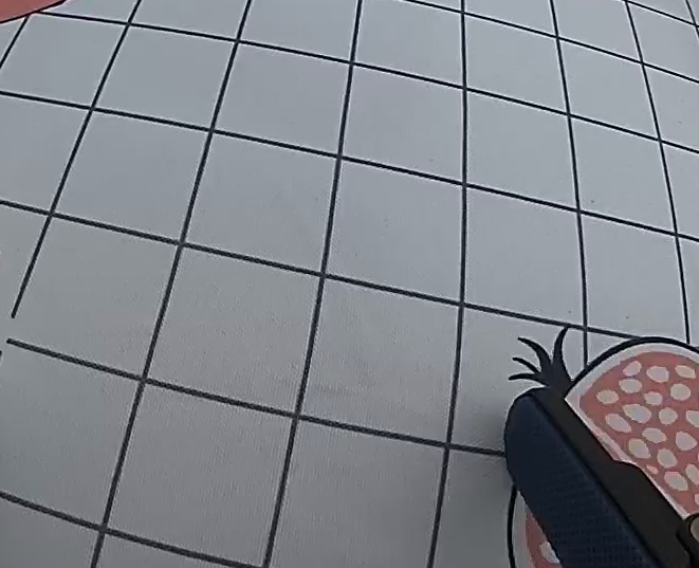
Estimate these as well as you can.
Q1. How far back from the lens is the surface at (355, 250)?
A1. 5 inches.

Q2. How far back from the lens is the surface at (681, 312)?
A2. 6 inches.

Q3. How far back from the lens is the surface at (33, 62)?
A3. 6 inches.

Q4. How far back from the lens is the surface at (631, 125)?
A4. 6 inches.

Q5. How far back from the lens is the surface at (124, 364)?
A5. 5 inches.

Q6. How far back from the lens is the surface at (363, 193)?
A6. 6 inches.

